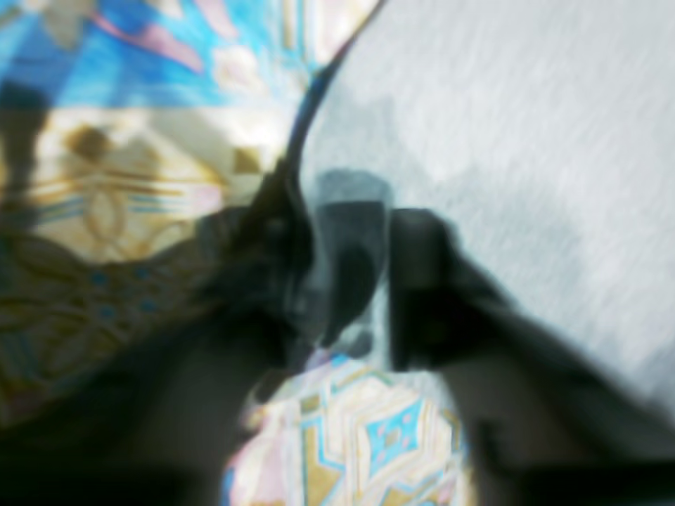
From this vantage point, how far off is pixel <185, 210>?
Close to 9.1 cm.

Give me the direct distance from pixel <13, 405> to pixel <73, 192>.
The distance is about 4.5 cm.

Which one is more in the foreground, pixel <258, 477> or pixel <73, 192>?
Pixel <73, 192> is nearer.

